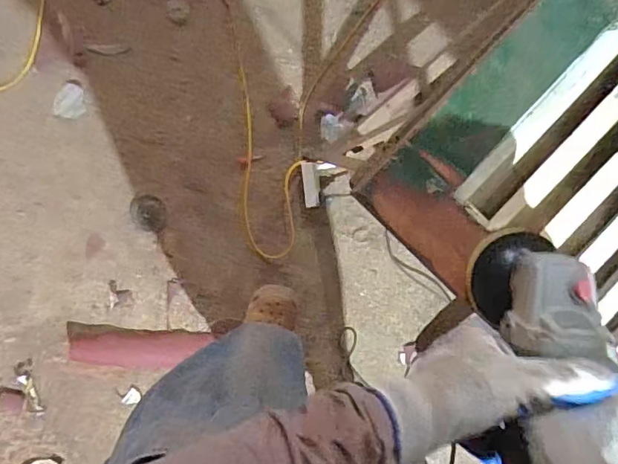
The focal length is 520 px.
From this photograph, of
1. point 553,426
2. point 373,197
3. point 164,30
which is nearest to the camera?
point 553,426

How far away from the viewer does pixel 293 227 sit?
1.198 m

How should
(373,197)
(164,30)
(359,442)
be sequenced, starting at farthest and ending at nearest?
1. (164,30)
2. (373,197)
3. (359,442)

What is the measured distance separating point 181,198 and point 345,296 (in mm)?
451

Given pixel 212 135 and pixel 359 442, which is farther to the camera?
pixel 212 135

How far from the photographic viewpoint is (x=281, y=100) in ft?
3.919

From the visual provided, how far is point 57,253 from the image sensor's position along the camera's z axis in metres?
1.214

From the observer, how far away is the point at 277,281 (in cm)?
120.1

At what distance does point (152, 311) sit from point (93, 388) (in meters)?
0.244

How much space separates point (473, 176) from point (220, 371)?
0.396 meters

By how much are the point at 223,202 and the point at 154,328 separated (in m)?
0.340

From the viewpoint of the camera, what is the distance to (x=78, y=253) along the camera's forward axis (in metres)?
1.215

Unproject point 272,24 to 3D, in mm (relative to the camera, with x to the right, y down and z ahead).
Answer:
(-83, -479, 1194)

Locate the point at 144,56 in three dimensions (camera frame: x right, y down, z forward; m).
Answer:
(-0.380, -0.404, 1.192)

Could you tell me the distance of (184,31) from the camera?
3.880ft

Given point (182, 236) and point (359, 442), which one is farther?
point (182, 236)

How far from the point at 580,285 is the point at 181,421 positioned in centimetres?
38.9

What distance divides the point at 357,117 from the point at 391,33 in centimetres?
20.8

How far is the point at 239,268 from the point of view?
121.5cm

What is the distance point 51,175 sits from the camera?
120.4 centimetres

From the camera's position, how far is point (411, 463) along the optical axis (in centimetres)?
31.8

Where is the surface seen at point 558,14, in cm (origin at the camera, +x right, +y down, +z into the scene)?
(21.7, -18.9, 44.9)

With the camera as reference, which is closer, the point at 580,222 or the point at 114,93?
the point at 580,222
